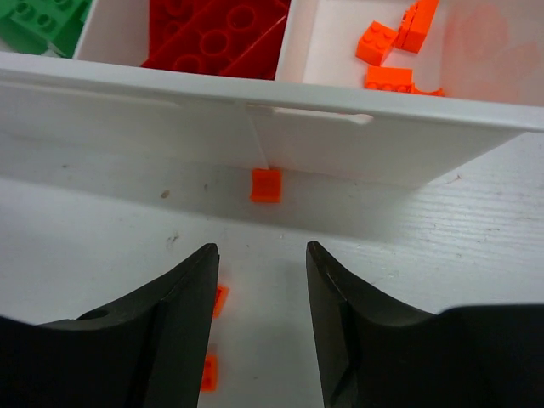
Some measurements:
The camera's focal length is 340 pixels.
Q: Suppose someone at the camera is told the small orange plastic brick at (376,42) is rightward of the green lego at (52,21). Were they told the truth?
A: yes
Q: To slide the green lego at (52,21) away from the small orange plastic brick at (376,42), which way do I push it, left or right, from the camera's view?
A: left
